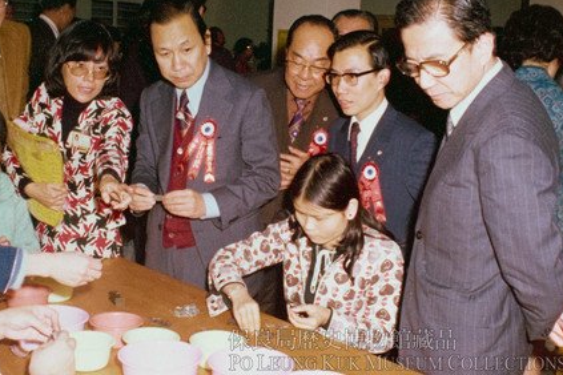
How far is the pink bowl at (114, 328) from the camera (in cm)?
160.1
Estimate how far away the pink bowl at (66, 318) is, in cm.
156.9
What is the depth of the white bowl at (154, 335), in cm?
151.9
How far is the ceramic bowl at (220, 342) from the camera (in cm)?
152.1
